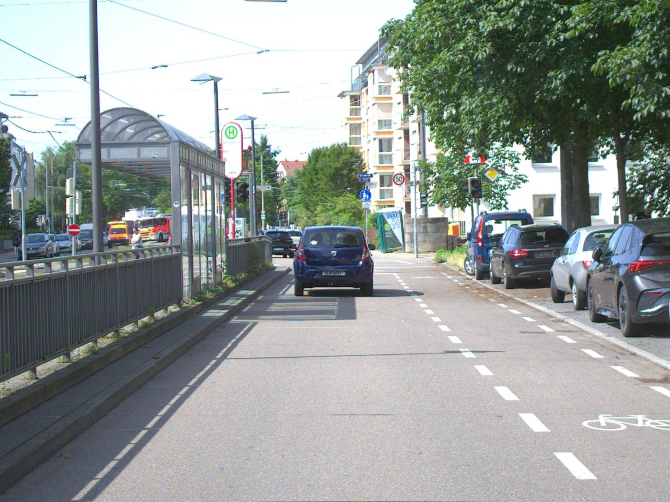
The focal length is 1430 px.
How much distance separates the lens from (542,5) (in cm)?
2783

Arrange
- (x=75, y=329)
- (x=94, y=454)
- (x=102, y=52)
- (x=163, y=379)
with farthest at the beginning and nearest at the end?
(x=102, y=52) → (x=163, y=379) → (x=75, y=329) → (x=94, y=454)

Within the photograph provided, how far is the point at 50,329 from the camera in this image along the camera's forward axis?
470 inches

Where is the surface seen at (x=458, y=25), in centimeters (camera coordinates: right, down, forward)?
(249, -453, 2895)

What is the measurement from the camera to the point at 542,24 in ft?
91.6

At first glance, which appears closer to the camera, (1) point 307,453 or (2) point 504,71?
(1) point 307,453

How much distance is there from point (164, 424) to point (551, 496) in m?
3.86

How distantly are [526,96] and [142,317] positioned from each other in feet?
58.3

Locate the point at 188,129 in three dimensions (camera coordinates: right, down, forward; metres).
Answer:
(-2.53, -2.08, 24.80)

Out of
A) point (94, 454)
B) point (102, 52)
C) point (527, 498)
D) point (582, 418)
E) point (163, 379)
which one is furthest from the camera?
point (102, 52)

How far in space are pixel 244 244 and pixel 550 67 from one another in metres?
7.68

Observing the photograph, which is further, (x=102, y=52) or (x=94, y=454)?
(x=102, y=52)

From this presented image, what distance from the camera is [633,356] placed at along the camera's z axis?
17.1m

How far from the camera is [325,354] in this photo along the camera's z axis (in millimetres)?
17152

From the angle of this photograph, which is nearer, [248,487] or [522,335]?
[248,487]

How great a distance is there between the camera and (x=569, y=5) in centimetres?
2813

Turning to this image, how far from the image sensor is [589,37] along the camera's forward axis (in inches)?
1108

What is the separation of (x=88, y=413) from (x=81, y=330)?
2.35 meters

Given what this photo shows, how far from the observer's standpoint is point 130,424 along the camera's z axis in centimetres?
1105

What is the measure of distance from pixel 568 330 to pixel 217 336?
5.09 m

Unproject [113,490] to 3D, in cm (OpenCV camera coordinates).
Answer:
(-129, 138, 835)

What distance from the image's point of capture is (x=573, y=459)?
372 inches

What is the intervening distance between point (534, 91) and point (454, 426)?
75.3ft
